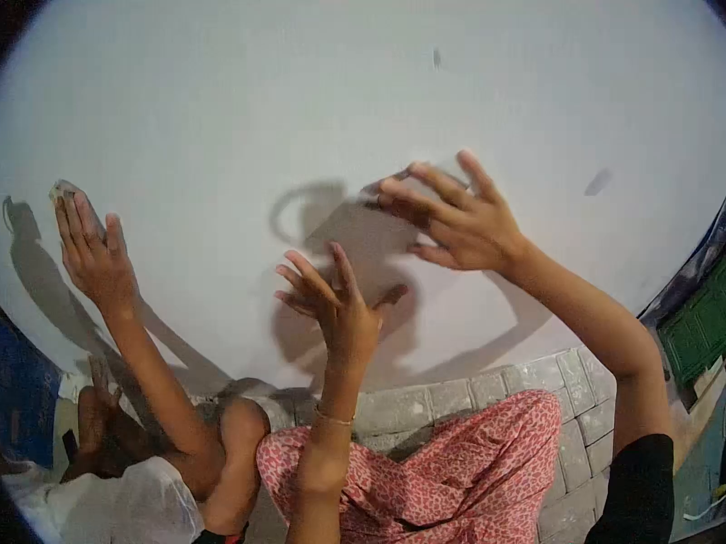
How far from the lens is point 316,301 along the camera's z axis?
323mm

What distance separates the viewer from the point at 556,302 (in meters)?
0.25

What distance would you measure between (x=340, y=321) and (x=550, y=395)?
1.556ft

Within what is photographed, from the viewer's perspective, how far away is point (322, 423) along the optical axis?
0.31m

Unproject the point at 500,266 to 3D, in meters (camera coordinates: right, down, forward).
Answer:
(0.145, -0.006, 0.270)

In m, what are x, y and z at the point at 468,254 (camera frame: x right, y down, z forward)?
(0.108, -0.018, 0.273)

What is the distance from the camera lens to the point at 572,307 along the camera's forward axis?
241 mm

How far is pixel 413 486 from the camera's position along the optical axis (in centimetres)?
39.1

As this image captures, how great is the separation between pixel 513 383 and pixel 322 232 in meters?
0.68

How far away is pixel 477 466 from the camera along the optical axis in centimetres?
40.4

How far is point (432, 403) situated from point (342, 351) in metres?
0.42

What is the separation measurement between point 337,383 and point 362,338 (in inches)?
2.56

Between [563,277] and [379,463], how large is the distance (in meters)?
0.42

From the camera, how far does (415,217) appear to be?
10.08 inches

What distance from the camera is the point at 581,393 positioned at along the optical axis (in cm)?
61.4

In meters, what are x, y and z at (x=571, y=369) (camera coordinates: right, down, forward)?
(0.654, 0.309, 0.656)

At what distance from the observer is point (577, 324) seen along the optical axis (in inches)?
9.43

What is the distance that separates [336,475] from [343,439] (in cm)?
6.4
